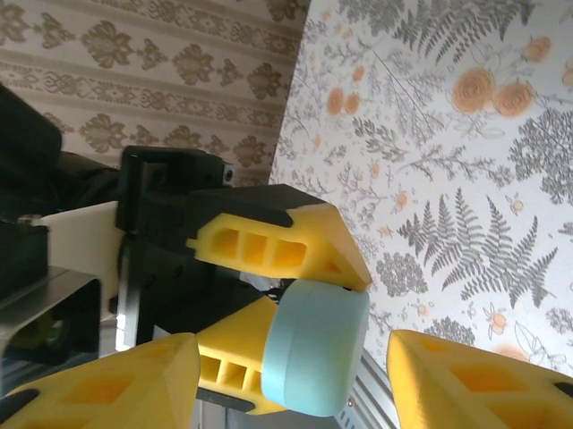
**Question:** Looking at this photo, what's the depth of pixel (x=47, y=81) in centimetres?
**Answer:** 52.8cm

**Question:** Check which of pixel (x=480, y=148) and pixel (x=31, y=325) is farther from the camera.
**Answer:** pixel (x=480, y=148)

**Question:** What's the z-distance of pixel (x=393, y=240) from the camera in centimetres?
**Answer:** 40.8cm

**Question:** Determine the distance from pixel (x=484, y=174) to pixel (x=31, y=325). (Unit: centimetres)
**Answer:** 33.8cm

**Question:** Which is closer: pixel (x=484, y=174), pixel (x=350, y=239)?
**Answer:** pixel (x=350, y=239)

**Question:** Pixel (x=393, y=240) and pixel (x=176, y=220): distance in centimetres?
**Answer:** 32.5cm

